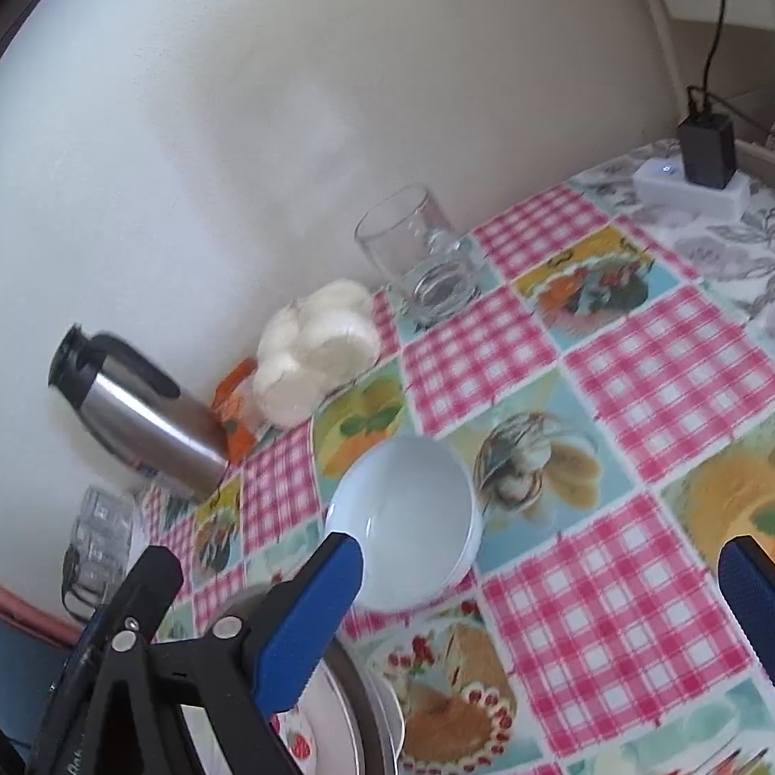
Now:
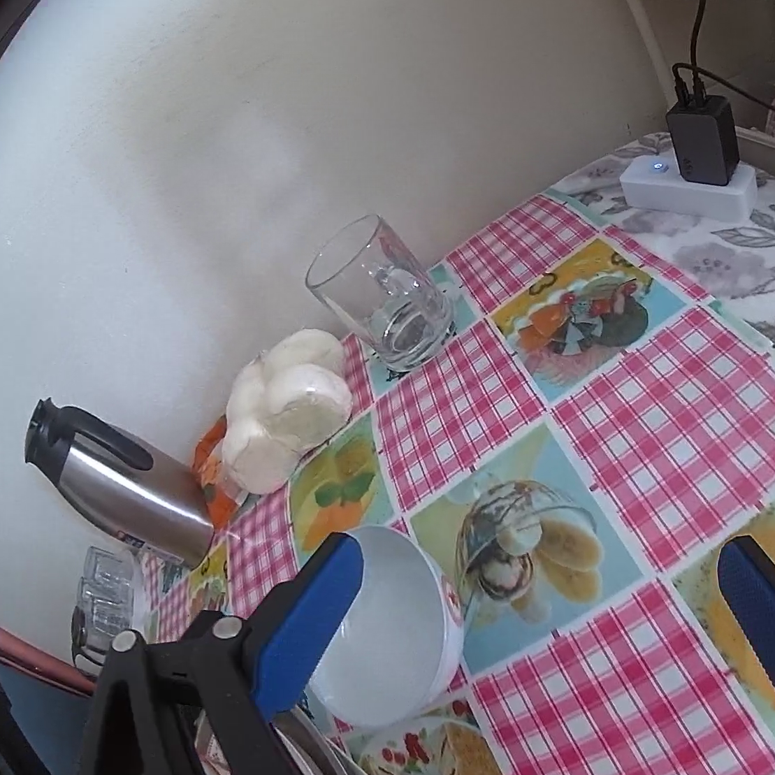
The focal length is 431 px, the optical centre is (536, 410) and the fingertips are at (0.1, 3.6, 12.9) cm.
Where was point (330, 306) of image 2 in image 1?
[374, 259]
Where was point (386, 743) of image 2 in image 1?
[394, 648]
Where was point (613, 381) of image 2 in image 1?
[616, 338]
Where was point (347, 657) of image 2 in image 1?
[369, 558]
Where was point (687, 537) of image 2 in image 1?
[671, 459]
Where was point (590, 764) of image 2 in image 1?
[585, 655]
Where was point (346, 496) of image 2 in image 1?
[372, 427]
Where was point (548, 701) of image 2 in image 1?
[550, 596]
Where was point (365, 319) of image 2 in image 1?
[402, 274]
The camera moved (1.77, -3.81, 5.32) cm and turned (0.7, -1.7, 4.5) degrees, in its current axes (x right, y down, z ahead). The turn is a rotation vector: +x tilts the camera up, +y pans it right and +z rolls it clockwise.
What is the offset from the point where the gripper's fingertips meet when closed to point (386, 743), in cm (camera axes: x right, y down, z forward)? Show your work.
In image 1: (394, 648)
Lens distortion: too large to triangulate
Estimated depth ≈ 20.3 cm
Right of the camera ≈ -9.7 cm
Down from the camera ≈ 21.5 cm
Offset = (right, down, depth) - fingertips = (-9.7, 21.5, 20.3) - (0.1, 3.6, 12.9) = (-9.8, 17.9, 7.4) cm
Would the fingertips close on that exact spot? no
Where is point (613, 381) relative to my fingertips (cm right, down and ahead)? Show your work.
In image 1: (616, 338)
Lens distortion: small
With the camera's turn undone = (616, 338) rotated by (-0.7, 1.7, -4.5) degrees = (623, 336)
Parallax in y = 336 - 381 = -45 px
Pixels from centre = 336 - 410 = -74 px
Depth = (focal length * move down - pixels from centre * move ahead) / parallax = (431 * (-3.81) - (-74) * 5.32) / (-45) = (-1642.11 - (-393.68)) / (-45) = -1248.43 / (-45) = 27.7 cm
Right of the camera = (x - centre x) * depth / focal length = (613 - 536) * 27.7 / 431 = 4.9 cm
Down from the camera = (y - centre y) * depth / focal length = (381 - 410) * 27.7 / 431 = -1.9 cm
Offset = (right, down, depth) - fingertips = (4.9, -1.9, 27.7) - (0.1, 3.6, 12.9) = (4.8, -5.5, 14.8) cm
Would the fingertips close on that exact spot? no
